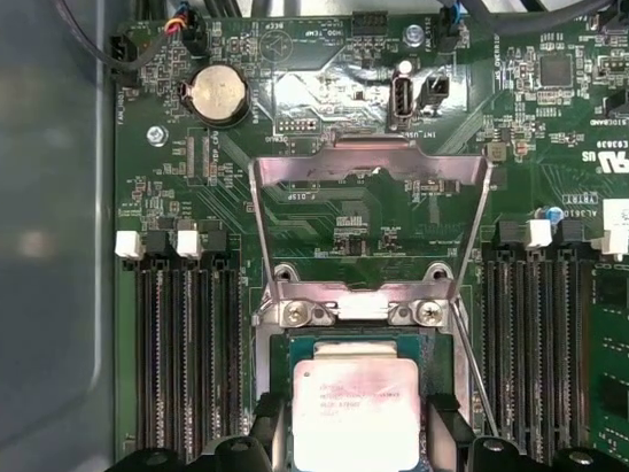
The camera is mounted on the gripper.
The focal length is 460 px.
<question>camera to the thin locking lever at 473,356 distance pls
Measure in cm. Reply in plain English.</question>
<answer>The distance from the camera to the thin locking lever at 473,356 is 15.9 centimetres.</answer>
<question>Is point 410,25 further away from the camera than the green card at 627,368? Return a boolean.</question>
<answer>True</answer>
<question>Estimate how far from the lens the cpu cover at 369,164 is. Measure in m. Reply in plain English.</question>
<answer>The cpu cover at 369,164 appears at a camera distance of 0.164 metres.</answer>
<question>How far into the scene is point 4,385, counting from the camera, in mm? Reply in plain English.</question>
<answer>Along the camera's viewing axis, point 4,385 is 119 millimetres out.</answer>
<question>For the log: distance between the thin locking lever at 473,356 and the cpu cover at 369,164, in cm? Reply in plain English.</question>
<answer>The direct distance between the thin locking lever at 473,356 and the cpu cover at 369,164 works out to 7.8 centimetres.</answer>
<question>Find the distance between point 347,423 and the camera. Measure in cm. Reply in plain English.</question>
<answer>Measured from the camera, point 347,423 is 15.5 centimetres away.</answer>
